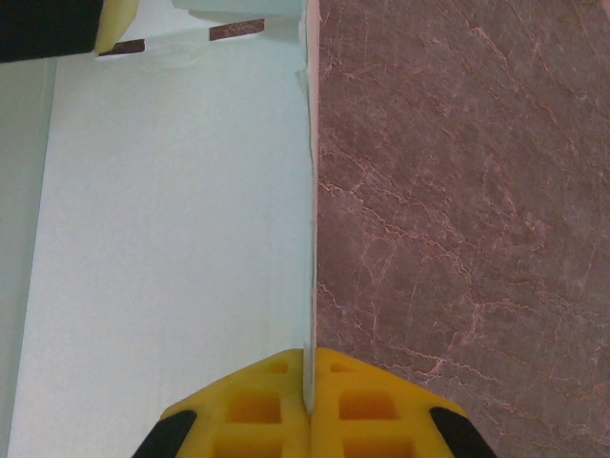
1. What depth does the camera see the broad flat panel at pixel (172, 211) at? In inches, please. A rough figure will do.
Approx. 6 in.
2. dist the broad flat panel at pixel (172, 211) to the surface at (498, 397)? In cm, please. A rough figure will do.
Approx. 23 cm.
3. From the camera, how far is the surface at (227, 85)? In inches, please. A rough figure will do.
Approx. 6 in.
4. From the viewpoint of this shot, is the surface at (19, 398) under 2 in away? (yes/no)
No.
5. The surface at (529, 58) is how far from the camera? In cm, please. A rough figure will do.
Approx. 27 cm.
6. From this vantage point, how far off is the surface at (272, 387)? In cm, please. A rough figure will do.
Approx. 7 cm.
